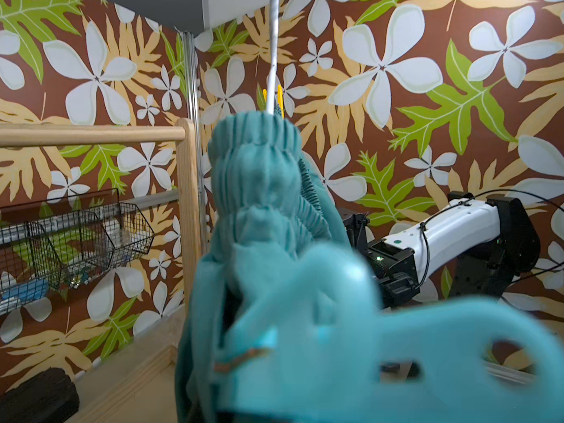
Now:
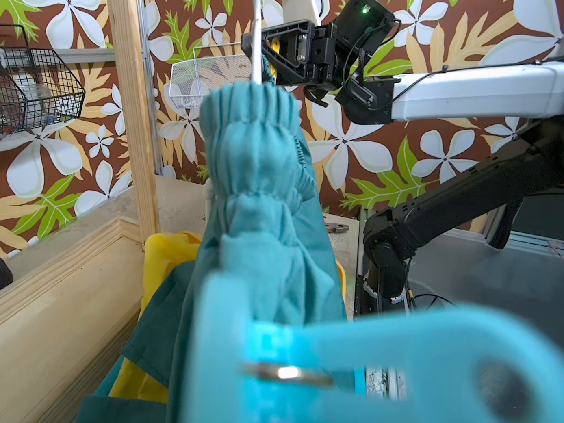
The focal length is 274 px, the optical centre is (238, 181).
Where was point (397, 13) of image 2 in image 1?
[410, 160]
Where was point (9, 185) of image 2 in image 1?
[88, 309]
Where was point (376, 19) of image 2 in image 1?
moved
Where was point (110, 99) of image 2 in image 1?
[171, 228]
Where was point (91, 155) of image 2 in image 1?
[151, 278]
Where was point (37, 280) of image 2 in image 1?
[98, 409]
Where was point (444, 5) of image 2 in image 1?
[453, 155]
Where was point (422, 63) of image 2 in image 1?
[445, 200]
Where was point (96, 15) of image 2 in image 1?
[166, 168]
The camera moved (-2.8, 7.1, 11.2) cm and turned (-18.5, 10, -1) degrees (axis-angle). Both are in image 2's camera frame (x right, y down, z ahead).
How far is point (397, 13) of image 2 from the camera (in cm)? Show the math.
Same point in image 1: (410, 160)
Lens distortion: small, but non-square pixels can throw off triangulation
Estimated depth ≈ 59.5 cm
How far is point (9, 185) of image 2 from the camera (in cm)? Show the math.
Same point in image 1: (88, 309)
Lens distortion: small, but non-square pixels can throw off triangulation
Estimated depth ≈ 61.6 cm
